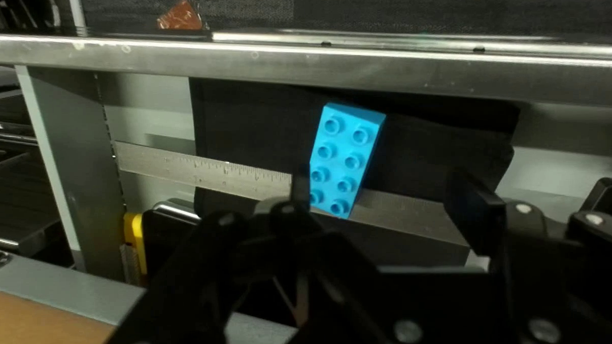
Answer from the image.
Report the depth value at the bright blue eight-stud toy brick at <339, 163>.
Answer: 22.4 cm
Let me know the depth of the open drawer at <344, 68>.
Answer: 17.8 cm
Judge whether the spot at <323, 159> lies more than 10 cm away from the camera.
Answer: Yes
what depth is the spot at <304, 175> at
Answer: 15.2 cm
